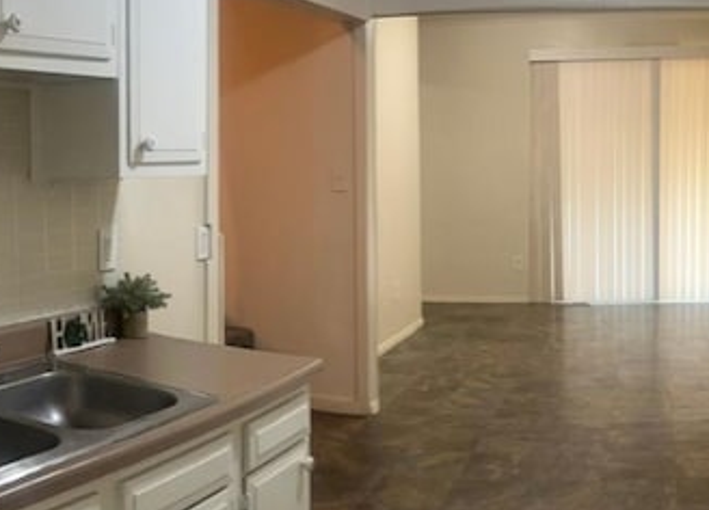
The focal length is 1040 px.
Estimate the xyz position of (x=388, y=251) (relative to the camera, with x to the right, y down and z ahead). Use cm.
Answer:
(23, -2, 716)

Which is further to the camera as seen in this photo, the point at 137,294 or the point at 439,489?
the point at 439,489

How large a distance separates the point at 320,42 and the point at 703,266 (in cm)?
499

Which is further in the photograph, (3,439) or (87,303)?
(87,303)

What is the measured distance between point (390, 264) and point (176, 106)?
4643 mm

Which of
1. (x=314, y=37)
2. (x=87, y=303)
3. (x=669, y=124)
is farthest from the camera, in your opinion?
(x=669, y=124)

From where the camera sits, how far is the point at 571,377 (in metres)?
6.22

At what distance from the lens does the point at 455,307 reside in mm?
8916

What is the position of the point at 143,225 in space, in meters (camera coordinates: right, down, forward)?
(-0.63, -0.09, 3.15)

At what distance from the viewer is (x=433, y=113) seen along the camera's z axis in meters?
9.20

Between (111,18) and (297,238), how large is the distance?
3091mm

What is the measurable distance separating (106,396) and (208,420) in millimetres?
428

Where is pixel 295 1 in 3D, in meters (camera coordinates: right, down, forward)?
(-0.24, -1.05, 4.36)

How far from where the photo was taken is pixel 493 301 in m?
9.12

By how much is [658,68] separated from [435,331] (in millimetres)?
3110

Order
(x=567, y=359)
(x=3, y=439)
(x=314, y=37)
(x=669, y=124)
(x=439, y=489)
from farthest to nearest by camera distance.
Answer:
(x=669, y=124)
(x=567, y=359)
(x=314, y=37)
(x=439, y=489)
(x=3, y=439)

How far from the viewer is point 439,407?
5601 millimetres

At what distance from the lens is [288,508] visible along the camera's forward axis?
2.55 meters

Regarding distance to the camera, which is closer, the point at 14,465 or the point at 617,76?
the point at 14,465

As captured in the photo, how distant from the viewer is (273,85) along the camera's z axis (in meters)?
5.42

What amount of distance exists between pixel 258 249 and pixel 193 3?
2931 millimetres

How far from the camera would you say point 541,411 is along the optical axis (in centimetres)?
547

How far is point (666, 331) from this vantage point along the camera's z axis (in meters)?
7.63
